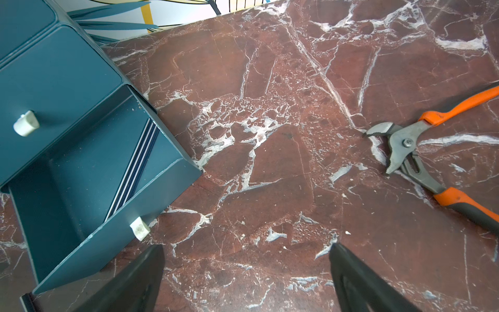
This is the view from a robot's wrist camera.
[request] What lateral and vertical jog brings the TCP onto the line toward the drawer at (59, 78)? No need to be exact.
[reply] You'd go 19 cm to the left and 7 cm up.
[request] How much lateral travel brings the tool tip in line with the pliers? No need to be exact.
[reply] 22 cm to the right.
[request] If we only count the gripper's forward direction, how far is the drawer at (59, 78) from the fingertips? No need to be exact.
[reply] 13 cm forward.
